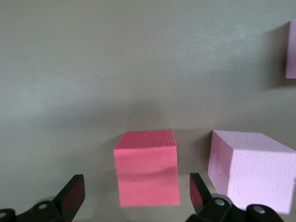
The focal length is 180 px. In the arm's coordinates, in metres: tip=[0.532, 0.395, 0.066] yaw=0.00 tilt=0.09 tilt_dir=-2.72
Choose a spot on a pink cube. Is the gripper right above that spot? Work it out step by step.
Pink cube: pixel (252, 169)
Going straight down, the gripper lands at: (138, 173)
Gap right in the picture ~ 0.105 m
Gap up in the picture ~ 0.006 m
Picture right, in the arm's axes = (cos(yaw), sin(yaw)) = (cos(0.00), sin(0.00)) = (1.000, 0.000)
Picture up, in the arm's axes = (-sin(yaw), cos(yaw)) = (0.000, 1.000)
Move = gap right * picture right + gap up * picture up = 0.105 * (1.000, 0.000) + 0.006 * (0.000, 1.000) = (0.105, 0.006) m
Goal = tip + move = (0.532, 0.395) + (0.105, 0.006) = (0.637, 0.401) m
Distance to move = sqrt(0.105**2 + 0.006**2) = 0.105 m
Lined up (within 0.02 m)? 0.105 >= 0.02, so no
